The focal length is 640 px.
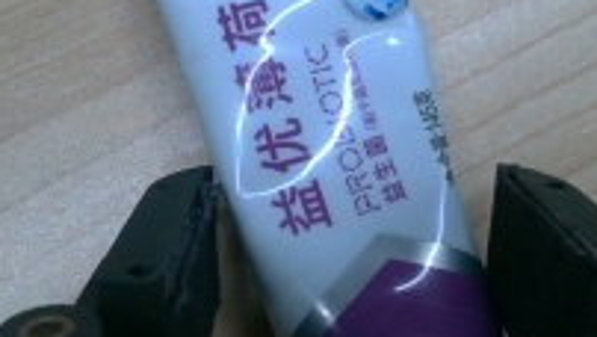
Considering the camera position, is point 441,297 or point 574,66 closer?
point 441,297

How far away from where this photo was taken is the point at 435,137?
0.10 metres

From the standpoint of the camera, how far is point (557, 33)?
0.403 feet

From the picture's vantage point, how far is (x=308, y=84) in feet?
0.34

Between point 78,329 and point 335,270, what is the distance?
41 mm

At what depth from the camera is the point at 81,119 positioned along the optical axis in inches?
4.55

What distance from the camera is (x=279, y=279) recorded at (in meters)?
0.10

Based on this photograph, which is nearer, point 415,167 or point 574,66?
point 415,167

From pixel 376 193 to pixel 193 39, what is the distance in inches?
1.50

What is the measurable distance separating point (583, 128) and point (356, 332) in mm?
61

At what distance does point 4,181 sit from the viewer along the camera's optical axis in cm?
11.3

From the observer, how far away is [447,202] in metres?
0.09

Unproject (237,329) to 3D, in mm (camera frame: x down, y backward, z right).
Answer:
(28, -113, -11)

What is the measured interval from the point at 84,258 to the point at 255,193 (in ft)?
0.12

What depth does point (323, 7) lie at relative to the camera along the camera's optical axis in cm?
10.5

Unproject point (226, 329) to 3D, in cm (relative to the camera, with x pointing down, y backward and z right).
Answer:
(2.8, -11.2, -1.3)

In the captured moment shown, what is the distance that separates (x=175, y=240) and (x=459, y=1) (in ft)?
0.25

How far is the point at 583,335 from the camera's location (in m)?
0.07

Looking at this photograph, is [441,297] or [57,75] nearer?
[441,297]

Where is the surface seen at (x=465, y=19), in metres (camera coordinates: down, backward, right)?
(-0.028, -0.122, 0.031)

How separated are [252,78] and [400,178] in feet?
0.09
